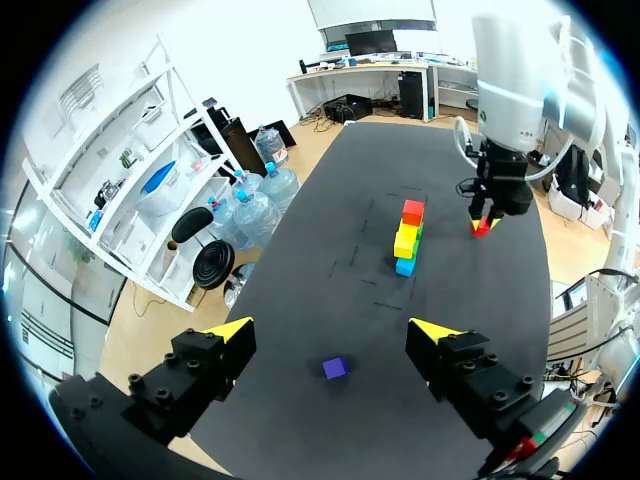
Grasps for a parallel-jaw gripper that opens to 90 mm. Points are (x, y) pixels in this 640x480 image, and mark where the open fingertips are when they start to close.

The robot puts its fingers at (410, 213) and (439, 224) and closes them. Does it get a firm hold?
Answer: No

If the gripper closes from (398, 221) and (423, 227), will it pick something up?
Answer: Yes

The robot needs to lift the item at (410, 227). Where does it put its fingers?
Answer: [[391, 220], [428, 233]]

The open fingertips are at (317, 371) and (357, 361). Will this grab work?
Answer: Yes

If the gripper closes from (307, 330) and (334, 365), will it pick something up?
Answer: No

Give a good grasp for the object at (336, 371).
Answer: [[322, 372], [352, 363]]

